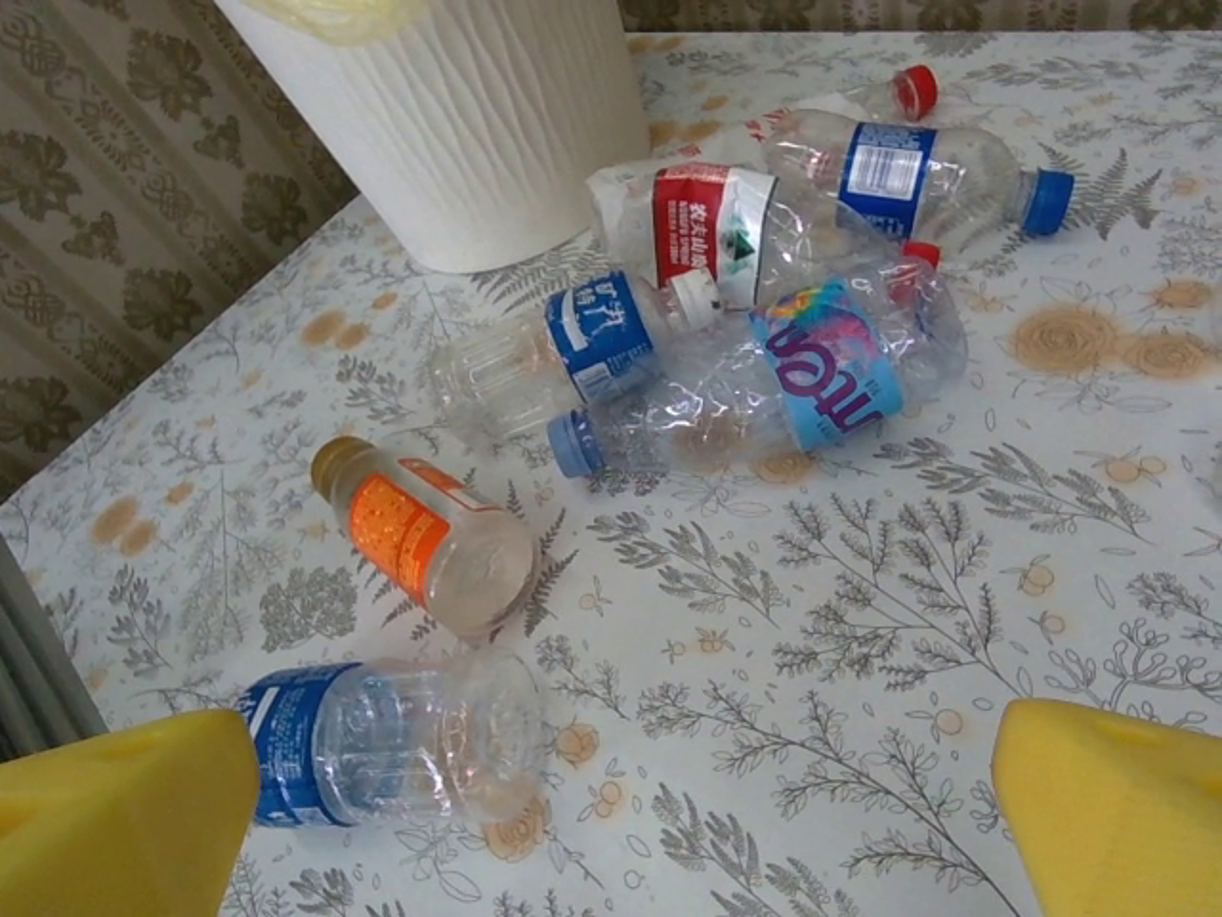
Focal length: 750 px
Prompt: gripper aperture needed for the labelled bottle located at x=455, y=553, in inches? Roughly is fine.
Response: 2 inches.

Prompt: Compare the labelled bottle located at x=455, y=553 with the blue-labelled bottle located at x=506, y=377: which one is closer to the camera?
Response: The labelled bottle.

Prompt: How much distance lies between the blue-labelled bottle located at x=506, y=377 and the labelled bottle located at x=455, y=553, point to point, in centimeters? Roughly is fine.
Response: 12 centimeters.

